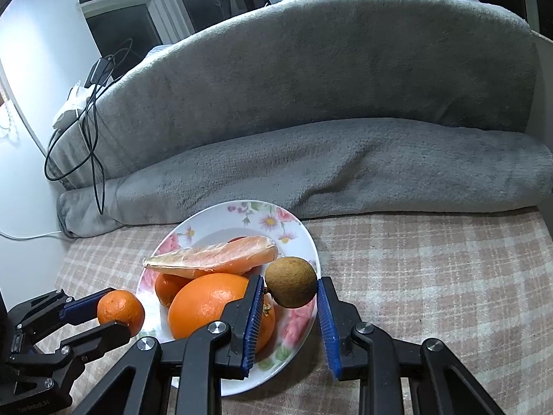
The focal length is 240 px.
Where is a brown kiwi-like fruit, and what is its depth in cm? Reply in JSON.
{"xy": [291, 279], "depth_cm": 11.1}
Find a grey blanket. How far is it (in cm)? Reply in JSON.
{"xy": [344, 167], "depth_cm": 20.1}
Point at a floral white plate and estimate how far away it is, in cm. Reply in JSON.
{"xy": [223, 222], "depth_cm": 23.1}
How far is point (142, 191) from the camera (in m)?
0.266
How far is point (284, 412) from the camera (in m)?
0.128
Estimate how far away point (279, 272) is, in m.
0.113
